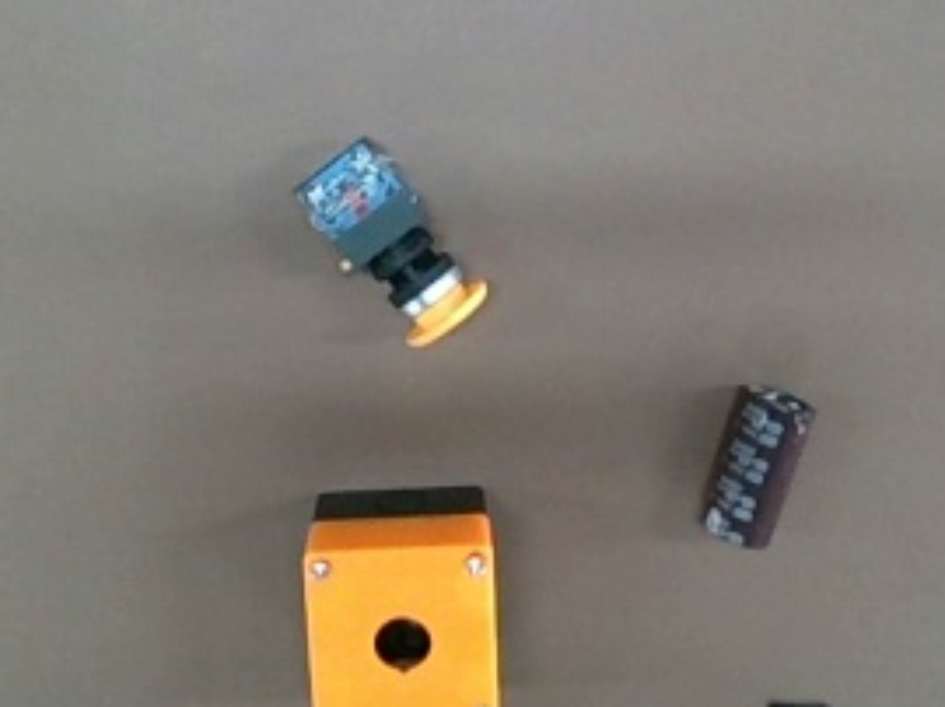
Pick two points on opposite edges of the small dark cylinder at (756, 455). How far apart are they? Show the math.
Actual size ≈ 6.7 cm
Edge pixels: (727, 544), (779, 388)
Size in pixels = √((779 − 727)² + (544 − 388)²) = 164 px
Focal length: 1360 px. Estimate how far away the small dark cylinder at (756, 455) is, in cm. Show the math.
Depth = focal length × actual size / size in pixels = 1360 × 6.7 / 164 = 55.6 cm
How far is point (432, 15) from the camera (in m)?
0.53
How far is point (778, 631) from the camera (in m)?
0.58
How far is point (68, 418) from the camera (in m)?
0.56
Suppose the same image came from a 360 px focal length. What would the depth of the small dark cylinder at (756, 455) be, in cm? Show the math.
Depth = focal length × actual size / size in pixels = 360 × 6.7 / 164 = 14.7 cm
